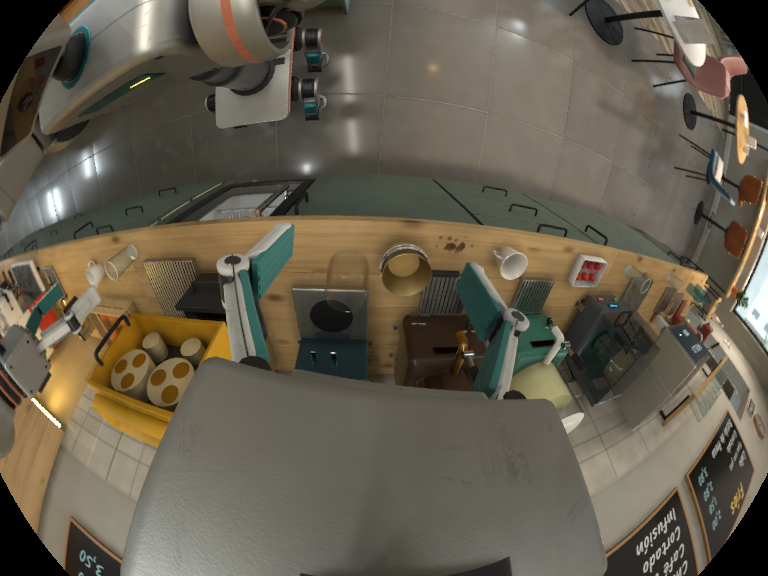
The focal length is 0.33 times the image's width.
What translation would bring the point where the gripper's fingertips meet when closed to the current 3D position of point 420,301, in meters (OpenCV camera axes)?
(0.109, 0.057, 0.573)

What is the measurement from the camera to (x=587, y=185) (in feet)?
4.645

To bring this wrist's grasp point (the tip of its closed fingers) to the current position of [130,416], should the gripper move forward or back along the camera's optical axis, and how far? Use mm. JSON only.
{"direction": "forward", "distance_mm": 106}

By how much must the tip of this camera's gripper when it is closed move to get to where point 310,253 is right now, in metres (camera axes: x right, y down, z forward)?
(-0.189, -0.073, 0.476)

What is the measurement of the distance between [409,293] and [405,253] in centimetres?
11.1

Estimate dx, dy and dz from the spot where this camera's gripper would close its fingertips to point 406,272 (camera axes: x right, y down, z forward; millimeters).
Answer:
(60, -22, 476)

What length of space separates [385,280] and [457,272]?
0.175 metres

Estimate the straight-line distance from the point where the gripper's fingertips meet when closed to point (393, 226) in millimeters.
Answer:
468

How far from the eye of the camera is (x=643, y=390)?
614 mm

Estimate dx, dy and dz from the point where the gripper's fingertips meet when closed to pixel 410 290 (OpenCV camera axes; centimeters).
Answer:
(6.7, 2.4, 45.3)

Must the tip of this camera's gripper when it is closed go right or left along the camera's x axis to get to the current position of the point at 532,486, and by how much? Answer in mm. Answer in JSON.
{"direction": "right", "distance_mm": 34}

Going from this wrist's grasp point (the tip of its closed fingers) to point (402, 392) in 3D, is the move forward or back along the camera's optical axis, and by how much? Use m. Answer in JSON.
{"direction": "back", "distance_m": 0.111}

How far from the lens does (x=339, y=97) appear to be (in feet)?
3.630

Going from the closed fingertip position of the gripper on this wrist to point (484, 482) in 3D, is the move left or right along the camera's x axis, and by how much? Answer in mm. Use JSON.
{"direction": "right", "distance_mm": 23}

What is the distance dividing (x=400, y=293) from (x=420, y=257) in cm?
10.8

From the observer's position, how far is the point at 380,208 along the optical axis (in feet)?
2.568

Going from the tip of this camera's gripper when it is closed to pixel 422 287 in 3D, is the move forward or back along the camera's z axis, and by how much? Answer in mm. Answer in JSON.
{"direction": "forward", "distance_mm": 439}

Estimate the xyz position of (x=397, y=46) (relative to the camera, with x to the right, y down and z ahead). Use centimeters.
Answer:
(7.2, -129.0, 94.1)

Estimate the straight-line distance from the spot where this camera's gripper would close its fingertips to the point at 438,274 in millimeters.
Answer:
444

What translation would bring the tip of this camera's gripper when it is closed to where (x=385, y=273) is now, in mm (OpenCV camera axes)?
(6, -17, 435)
